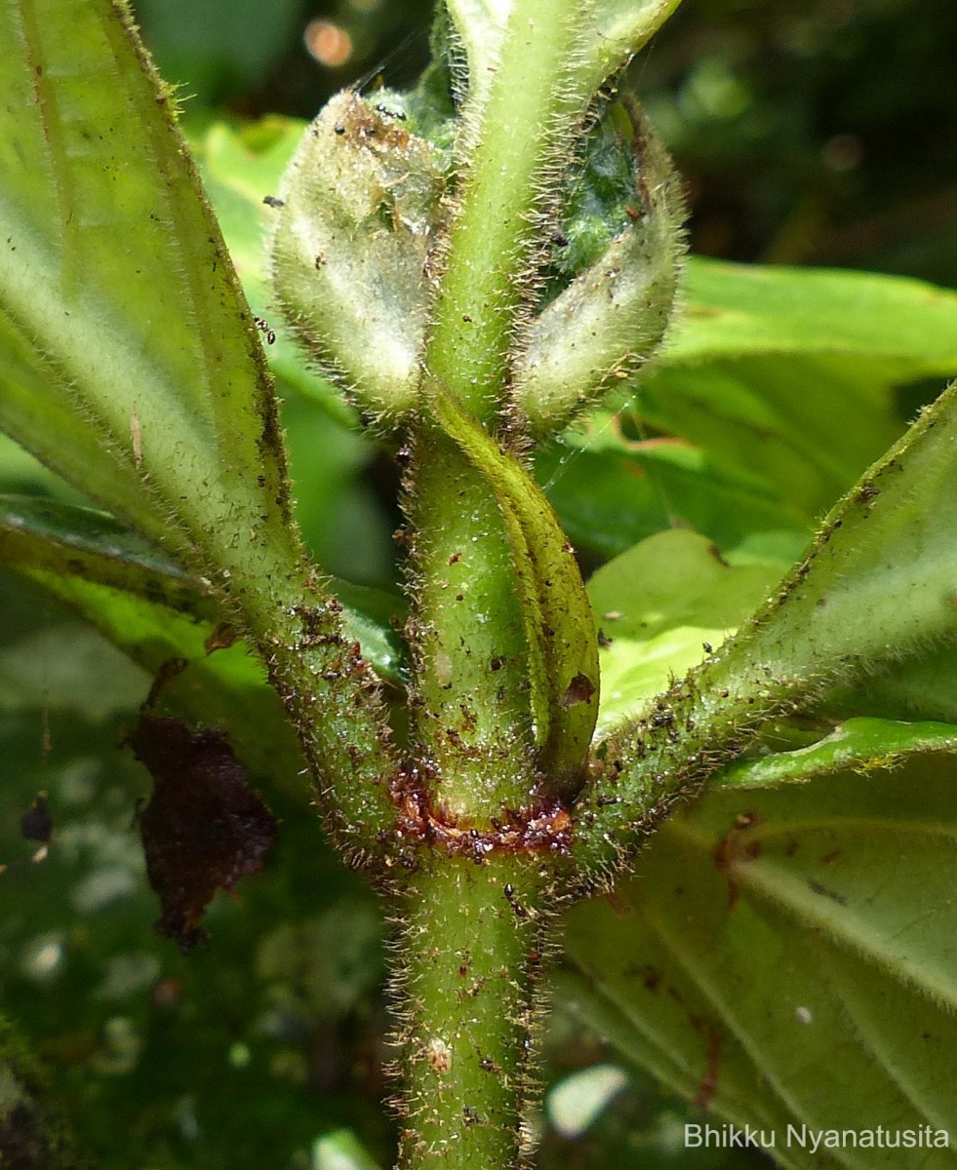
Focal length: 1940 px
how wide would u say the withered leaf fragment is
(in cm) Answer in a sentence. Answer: I'd put it at 1.4 centimeters.
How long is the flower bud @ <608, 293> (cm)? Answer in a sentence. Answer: It's 2.8 centimeters long.
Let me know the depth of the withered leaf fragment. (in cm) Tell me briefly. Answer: 20.2 centimeters from the camera.
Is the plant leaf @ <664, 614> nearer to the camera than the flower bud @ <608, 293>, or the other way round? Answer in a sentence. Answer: The flower bud is nearer the lens.
